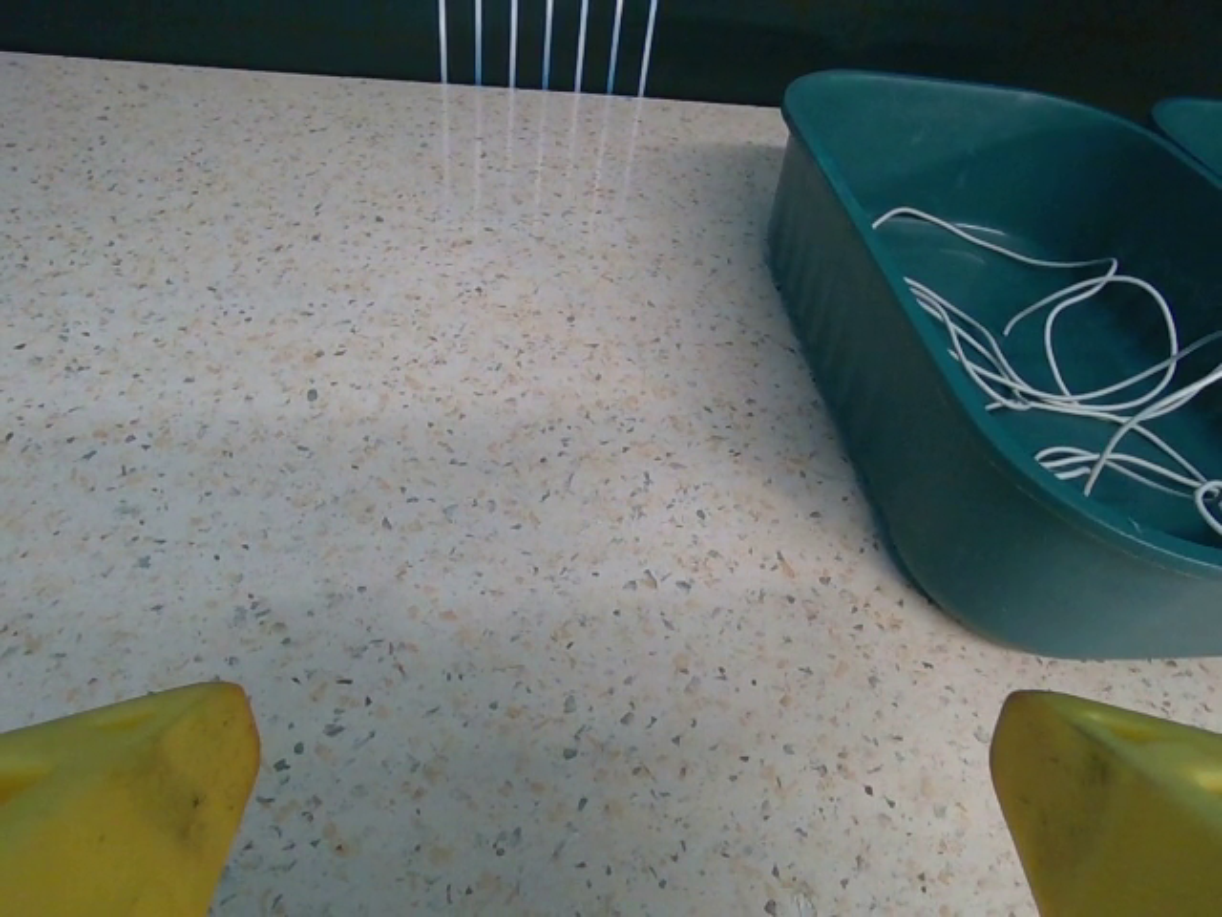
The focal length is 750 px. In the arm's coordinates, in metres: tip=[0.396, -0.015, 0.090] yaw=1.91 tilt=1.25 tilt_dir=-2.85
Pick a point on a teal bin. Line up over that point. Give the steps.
Teal bin: at (860, 383)
Where the gripper would land: (566, 898)
Offset right in the picture ~ 0.079 m
Offset up in the picture ~ 0.134 m
Picture right, in the arm's axes = (cos(yaw), sin(yaw)) = (cos(1.91), sin(1.91)) = (-0.333, 0.943)
Picture up, in the arm's axes = (-sin(yaw), cos(yaw)) = (-0.943, -0.333)
Move = offset right * picture right + offset up * picture up = 0.079 * (-0.333, 0.943) + 0.134 * (-0.943, -0.333) = (-0.153, 0.030) m
Goal = tip + move = (0.396, -0.015) + (-0.153, 0.030) = (0.243, 0.015) m
Distance to move = sqrt((-0.153)**2 + 0.030**2) = 0.156 m
Lined up before the move (within 0.02 m)? 0.156 >= 0.02, so no
